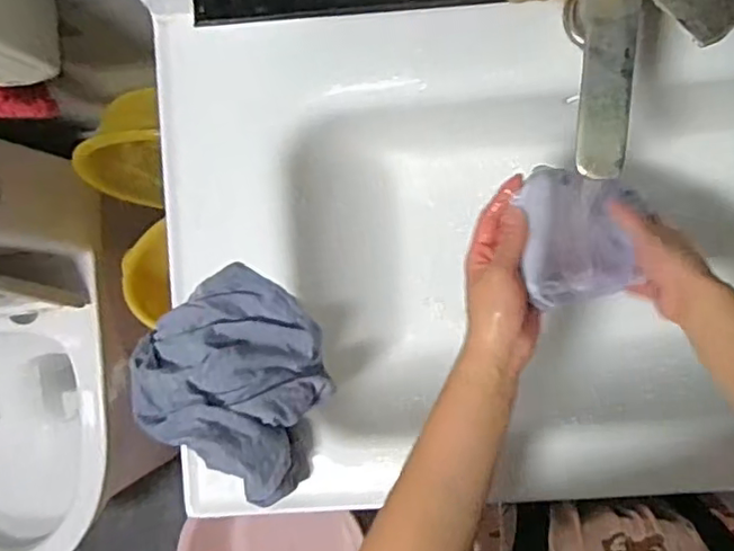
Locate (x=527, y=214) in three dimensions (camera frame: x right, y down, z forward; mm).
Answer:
(123, -45, 475)

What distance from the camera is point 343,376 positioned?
0.678m

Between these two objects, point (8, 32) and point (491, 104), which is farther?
point (491, 104)

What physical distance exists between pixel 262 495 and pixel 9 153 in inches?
24.40

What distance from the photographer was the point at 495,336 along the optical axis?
1.521 ft

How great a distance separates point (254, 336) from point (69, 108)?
1.668ft

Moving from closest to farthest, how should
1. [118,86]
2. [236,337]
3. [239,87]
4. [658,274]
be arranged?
[658,274]
[236,337]
[239,87]
[118,86]

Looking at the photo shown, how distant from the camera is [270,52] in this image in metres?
0.684

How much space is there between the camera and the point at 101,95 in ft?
3.153

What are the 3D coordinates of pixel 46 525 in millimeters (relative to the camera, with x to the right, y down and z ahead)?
(-558, 452, 1246)

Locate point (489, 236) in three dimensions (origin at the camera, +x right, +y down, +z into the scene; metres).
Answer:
(0.097, -0.030, 0.491)

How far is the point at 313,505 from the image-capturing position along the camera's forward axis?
0.608m

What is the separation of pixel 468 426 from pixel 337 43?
44.3 centimetres

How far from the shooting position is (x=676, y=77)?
0.570 metres

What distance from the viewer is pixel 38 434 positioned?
129.9 centimetres

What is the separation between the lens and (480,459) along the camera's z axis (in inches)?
17.75

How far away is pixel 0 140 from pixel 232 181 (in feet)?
1.337

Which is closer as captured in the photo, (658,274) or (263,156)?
(658,274)

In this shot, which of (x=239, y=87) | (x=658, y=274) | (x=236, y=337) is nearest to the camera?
(x=658, y=274)

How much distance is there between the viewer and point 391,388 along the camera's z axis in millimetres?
706

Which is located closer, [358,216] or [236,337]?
[236,337]

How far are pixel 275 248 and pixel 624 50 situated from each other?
40.1 centimetres

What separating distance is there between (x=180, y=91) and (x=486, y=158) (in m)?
0.321
